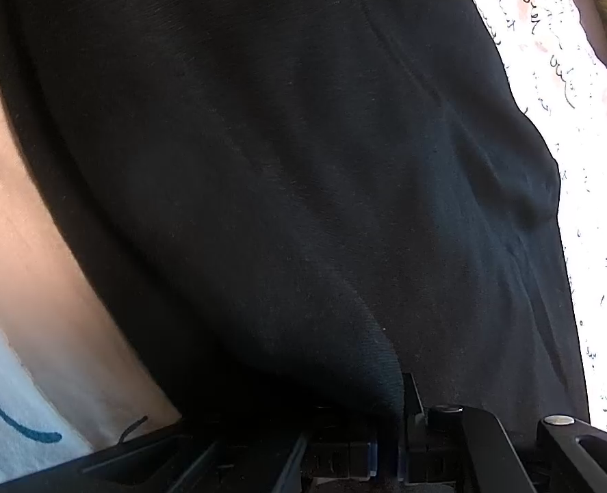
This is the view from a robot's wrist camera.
[INFO] the spot at pixel column 66, row 273 or the spot at pixel column 302, row 18 farther away: spot at pixel column 302, row 18
[INFO] the spot at pixel column 356, row 175 or the spot at pixel column 44, row 349 farther away: spot at pixel column 356, row 175
[INFO] the spot at pixel column 4, row 357 or the spot at pixel column 325, row 54 farther away: spot at pixel column 325, row 54
[INFO] the spot at pixel column 178, row 100 z-depth (centimetres): 9.4
[INFO] Distance (the spot at pixel column 66, row 273, the spot at pixel column 4, row 357) (centimetres): 2.0
